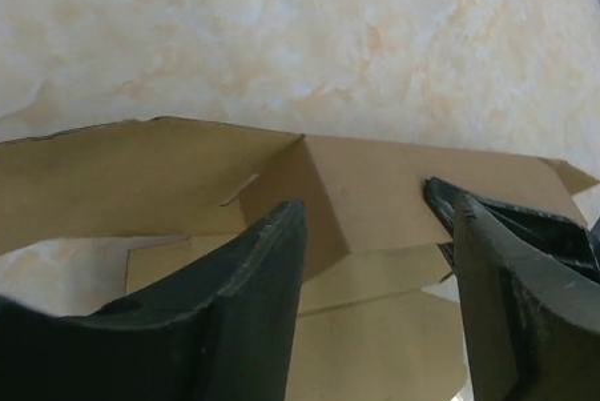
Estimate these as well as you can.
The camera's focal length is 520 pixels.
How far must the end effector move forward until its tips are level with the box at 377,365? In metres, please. 0.012m along the approach axis.
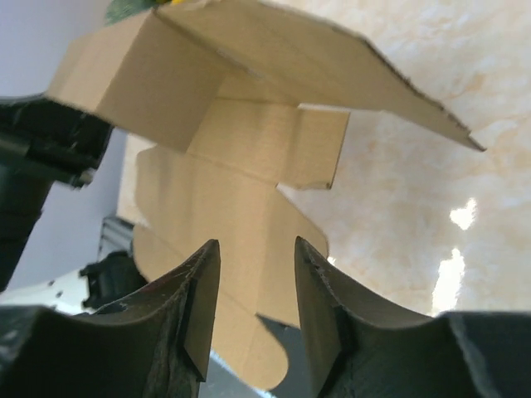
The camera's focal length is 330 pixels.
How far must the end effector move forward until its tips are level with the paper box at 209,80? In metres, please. 0.058m along the approach axis.
